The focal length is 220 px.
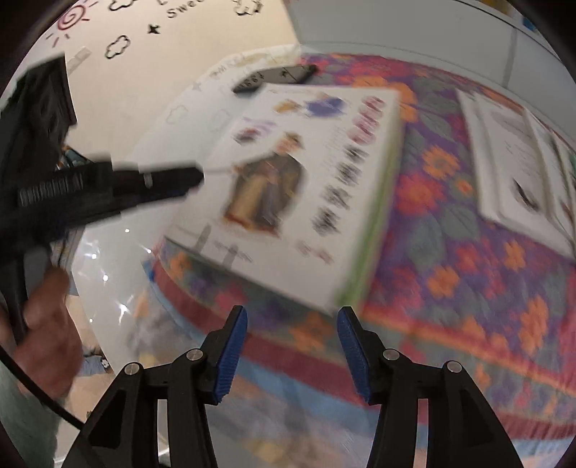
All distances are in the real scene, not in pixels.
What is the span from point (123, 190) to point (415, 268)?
0.633 ft

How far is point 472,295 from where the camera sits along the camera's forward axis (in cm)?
12.8

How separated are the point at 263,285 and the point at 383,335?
0.302 ft

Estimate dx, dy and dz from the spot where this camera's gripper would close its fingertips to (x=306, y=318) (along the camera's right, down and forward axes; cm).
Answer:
(1.1, 1.1, 3.1)

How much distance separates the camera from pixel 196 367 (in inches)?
2.78

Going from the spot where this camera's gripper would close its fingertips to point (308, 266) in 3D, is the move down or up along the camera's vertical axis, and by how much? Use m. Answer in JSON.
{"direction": "up", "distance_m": 0.029}

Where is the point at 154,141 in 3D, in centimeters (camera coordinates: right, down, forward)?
(-29.1, -24.2, 36.6)

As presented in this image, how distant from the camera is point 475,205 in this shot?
14.6cm

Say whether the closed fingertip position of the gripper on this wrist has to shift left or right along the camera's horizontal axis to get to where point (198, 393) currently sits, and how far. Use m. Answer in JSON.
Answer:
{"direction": "left", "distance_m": 0.033}

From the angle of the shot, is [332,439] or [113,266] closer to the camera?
[332,439]

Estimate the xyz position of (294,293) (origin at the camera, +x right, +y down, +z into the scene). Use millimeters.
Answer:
(3, 23, 132)

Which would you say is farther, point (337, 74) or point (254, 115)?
point (337, 74)

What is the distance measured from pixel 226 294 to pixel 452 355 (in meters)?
0.19

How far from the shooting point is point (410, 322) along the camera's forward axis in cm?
13.9

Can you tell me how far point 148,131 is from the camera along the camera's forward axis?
0.41 metres

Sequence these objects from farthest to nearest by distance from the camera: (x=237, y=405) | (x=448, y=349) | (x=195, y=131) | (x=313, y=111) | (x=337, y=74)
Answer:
1. (x=195, y=131)
2. (x=337, y=74)
3. (x=313, y=111)
4. (x=237, y=405)
5. (x=448, y=349)

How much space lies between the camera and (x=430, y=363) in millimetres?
124

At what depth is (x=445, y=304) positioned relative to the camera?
134 millimetres

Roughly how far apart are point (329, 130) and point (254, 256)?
127 millimetres

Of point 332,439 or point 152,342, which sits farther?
point 152,342

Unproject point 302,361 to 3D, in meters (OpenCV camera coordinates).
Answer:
(0.009, 0.079, 0.150)

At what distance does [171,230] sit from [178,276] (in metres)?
0.05

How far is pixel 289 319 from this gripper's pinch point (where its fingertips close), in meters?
0.04

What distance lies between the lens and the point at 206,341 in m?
0.09

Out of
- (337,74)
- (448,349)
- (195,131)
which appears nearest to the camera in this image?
(448,349)

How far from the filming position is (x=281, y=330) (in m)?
0.16

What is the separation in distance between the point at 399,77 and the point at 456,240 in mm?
258
